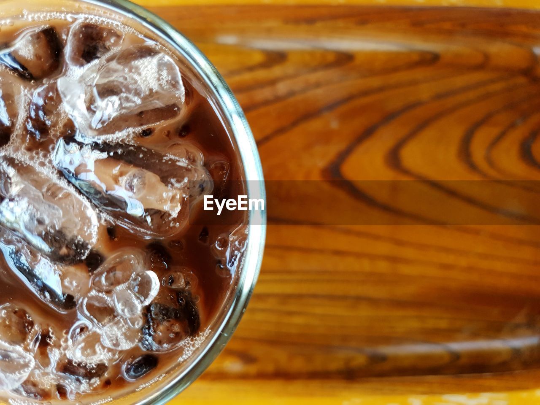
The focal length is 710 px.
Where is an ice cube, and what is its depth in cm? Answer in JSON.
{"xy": [134, 183], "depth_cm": 13.8}
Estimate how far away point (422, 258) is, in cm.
18.1
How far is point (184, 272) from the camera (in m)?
0.14
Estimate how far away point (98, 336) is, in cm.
14.4
